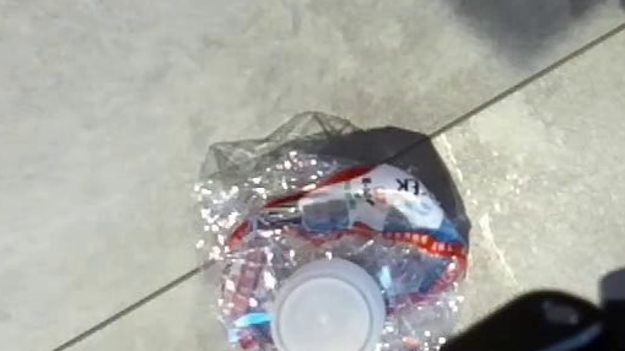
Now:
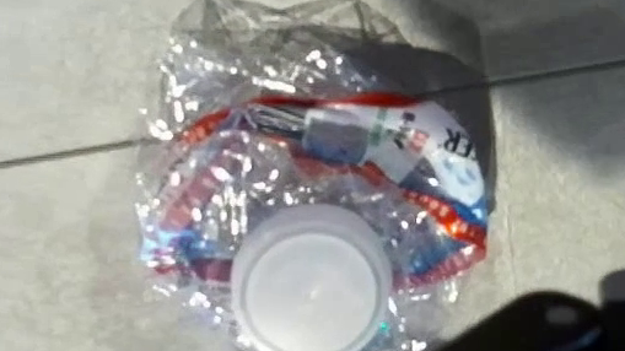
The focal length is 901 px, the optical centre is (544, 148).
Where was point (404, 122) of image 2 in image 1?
[364, 185]
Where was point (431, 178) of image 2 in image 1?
[402, 218]
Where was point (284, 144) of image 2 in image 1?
[291, 230]
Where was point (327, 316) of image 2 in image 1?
[338, 333]
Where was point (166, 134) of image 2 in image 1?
[219, 254]
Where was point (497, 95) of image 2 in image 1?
[438, 142]
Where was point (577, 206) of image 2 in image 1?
[533, 203]
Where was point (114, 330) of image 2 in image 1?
out of view
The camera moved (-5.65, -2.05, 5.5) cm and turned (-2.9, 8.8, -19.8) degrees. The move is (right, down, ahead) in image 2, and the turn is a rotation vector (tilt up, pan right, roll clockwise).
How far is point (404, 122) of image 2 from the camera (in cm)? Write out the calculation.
In image 1: (364, 185)
Lens distortion: small
With the camera's turn undone = (364, 185) rotated by (2.9, -8.8, 19.8) degrees = (223, 50)
Parallax in x = 223 − 404 = -181 px
Pixels from centre = 223 − 544 = -321 px
Depth = (focal length × move right − pixels from centre × move ahead) ÷ parallax = (901 × (-5.65) − (-321) × 5.5) ÷ (-181) = (-5090.65 − (-1765.5)) ÷ (-181) = -3325.15 ÷ (-181) = 18.4 cm
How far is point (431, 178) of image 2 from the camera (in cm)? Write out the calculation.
In image 1: (402, 218)
Lens distortion: small
With the camera's turn undone = (402, 218) rotated by (2.9, -8.8, 19.8) degrees = (250, 96)
Parallax in x = 250 − 431 = -181 px
Pixels from centre = 250 − 544 = -294 px
Depth = (focal length × move right − pixels from centre × move ahead) ÷ parallax = (901 × (-5.65) − (-294) × 5.5) ÷ (-181) = (-5090.65 − (-1617)) ÷ (-181) = -3473.65 ÷ (-181) = 19.2 cm
